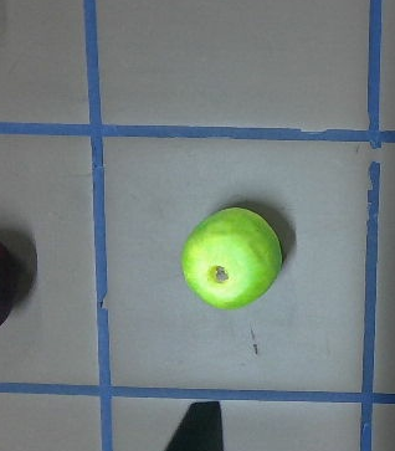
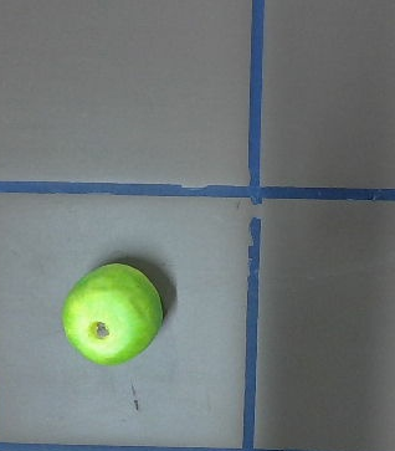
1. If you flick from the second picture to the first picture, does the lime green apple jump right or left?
Right.
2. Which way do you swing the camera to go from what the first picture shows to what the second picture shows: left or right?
Right.
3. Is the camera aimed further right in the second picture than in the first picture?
Yes.
